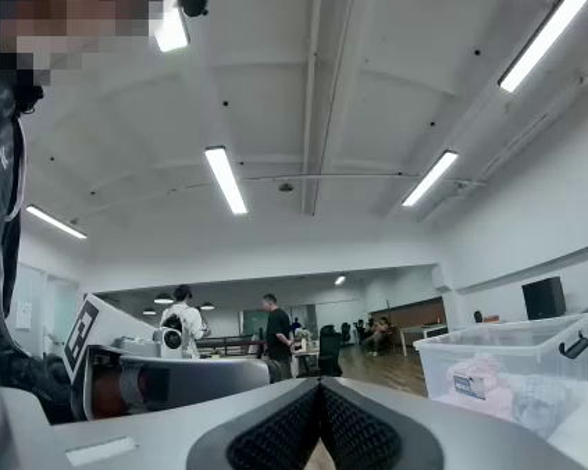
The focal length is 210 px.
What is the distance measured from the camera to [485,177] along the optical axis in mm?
2633

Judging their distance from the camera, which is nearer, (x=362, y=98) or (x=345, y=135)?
(x=362, y=98)

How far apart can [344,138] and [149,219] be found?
415.2 centimetres

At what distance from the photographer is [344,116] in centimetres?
223.8

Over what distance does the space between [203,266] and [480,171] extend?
492.1cm

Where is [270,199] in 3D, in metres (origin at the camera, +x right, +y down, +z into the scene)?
(-0.453, -0.678, 4.071)

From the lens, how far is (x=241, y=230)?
413.6 centimetres

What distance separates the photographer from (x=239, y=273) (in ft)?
12.400

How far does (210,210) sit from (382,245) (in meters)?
3.561

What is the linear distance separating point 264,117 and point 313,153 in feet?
2.765

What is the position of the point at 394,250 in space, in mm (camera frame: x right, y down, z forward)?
(2030, 285, 3972)

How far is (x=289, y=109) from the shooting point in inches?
95.02

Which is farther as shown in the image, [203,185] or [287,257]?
[287,257]

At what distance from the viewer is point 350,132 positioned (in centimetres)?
263.5

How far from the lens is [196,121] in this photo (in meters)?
2.484

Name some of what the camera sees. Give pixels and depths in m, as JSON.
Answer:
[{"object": "basket", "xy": [509, 363], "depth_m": 0.306}]

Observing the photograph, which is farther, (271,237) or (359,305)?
(359,305)

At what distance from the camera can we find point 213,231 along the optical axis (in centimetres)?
411.8
